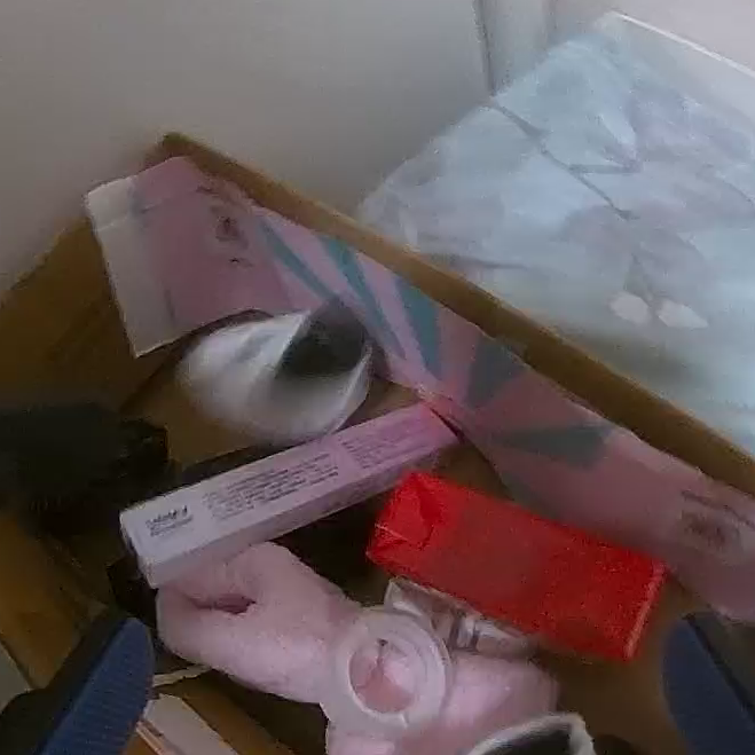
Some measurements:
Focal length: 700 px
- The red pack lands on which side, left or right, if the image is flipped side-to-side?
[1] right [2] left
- 2
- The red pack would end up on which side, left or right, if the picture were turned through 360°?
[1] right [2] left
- 1
